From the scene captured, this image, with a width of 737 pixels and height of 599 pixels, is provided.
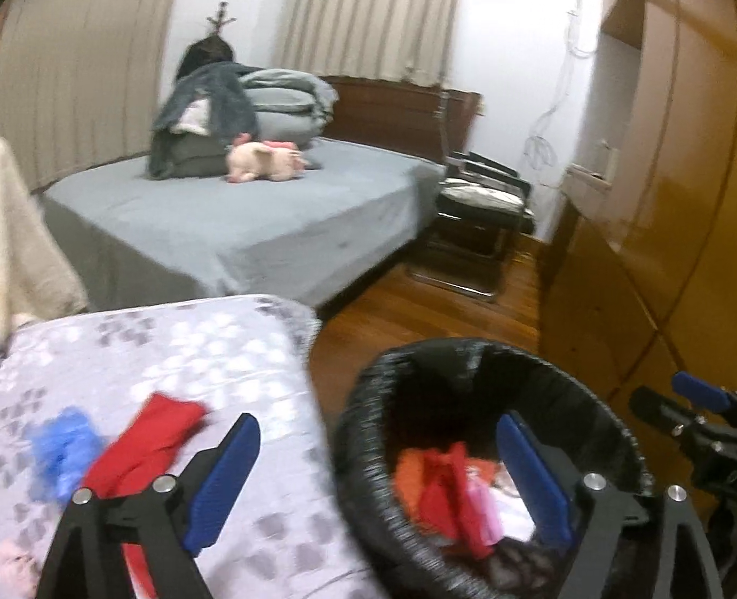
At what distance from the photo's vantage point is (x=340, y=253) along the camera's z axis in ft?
3.525

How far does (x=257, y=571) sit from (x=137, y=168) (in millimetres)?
1846

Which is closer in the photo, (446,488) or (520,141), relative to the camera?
(446,488)

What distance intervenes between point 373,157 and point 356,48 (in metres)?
1.119

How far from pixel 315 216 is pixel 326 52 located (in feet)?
6.944

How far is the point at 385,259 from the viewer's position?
1.413m

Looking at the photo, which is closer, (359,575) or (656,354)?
(359,575)

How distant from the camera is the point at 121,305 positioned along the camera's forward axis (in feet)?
2.703

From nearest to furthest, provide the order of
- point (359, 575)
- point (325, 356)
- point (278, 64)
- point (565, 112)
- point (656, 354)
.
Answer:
1. point (359, 575)
2. point (656, 354)
3. point (325, 356)
4. point (565, 112)
5. point (278, 64)

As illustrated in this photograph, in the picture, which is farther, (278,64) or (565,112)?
(278,64)

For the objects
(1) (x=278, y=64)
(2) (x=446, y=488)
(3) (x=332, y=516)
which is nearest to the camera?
(3) (x=332, y=516)

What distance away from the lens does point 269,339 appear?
1.181 feet

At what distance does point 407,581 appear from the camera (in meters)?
0.159

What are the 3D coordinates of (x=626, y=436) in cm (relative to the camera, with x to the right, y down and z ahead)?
(30.5, 15.5, 27.1)

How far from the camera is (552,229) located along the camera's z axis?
203.9 centimetres

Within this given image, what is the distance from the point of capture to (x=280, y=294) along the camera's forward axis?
83.9cm

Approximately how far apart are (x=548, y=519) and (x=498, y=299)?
5.422ft

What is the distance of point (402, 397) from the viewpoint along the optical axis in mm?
318

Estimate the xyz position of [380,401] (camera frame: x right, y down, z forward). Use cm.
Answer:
(1.0, 8.8, 27.5)

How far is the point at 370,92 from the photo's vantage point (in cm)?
211.8

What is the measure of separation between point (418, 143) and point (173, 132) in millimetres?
1629

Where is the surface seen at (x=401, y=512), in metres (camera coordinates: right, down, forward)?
(0.021, 0.143, 0.187)

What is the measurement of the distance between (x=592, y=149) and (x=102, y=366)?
244.6 cm
